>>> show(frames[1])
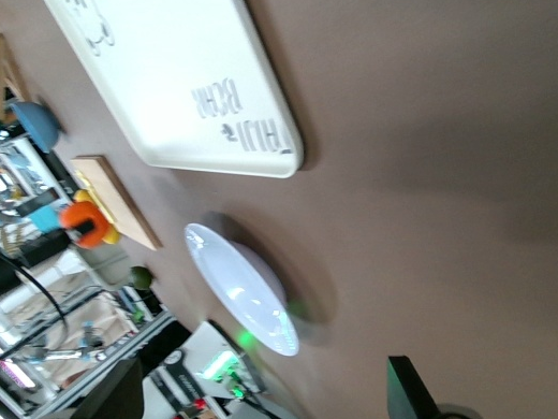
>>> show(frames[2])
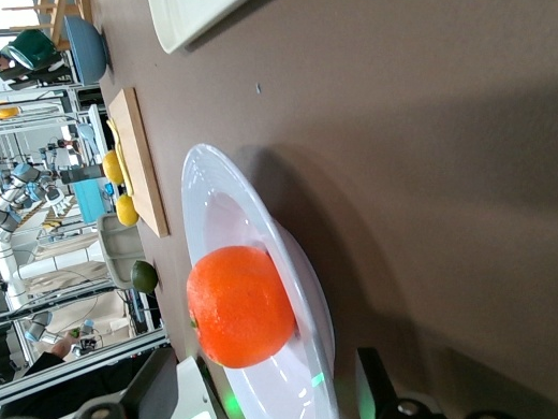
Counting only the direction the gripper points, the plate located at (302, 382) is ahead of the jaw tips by ninety-two millimetres.
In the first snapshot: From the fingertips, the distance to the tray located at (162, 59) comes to three hundred thirty-three millimetres.
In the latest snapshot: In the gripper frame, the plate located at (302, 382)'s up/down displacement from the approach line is fifty-nine millimetres down.
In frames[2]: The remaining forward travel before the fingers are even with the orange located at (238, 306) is seventy-one millimetres.
